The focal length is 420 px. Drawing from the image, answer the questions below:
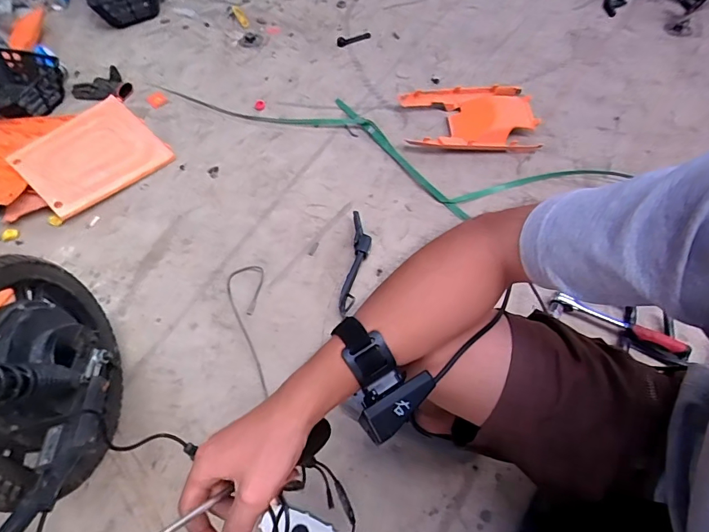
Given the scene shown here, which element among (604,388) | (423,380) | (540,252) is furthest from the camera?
(604,388)

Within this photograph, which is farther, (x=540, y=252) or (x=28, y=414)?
(x=28, y=414)

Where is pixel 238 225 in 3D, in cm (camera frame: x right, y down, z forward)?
(-29.3, -10.3, 106.0)

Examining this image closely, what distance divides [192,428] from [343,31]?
1407 millimetres

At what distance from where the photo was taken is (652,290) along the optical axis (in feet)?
0.88

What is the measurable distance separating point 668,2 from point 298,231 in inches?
65.50

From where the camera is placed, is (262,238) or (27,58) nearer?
(262,238)

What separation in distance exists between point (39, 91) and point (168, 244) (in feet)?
2.66

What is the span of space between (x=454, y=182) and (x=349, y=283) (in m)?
0.41

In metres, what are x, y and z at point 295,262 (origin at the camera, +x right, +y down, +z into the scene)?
(-0.137, -0.009, 0.982)

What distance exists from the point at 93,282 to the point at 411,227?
2.511 ft

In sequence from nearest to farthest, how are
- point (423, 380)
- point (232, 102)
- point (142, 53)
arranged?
point (423, 380) → point (232, 102) → point (142, 53)

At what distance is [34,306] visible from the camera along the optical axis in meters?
0.67

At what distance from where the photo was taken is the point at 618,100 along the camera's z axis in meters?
1.28

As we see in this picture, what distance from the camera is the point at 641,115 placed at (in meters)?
1.22

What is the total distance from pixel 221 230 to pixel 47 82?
0.88 meters

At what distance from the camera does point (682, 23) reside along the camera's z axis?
1.46m

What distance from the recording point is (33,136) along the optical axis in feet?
3.90

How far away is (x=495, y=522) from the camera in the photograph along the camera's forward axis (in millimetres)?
695

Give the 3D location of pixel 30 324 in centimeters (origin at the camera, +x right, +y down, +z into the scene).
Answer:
(-49.7, 9.0, 64.3)

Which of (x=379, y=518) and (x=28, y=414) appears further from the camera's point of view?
(x=379, y=518)

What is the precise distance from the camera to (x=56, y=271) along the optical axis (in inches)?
28.87

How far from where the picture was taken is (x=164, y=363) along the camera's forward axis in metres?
0.87
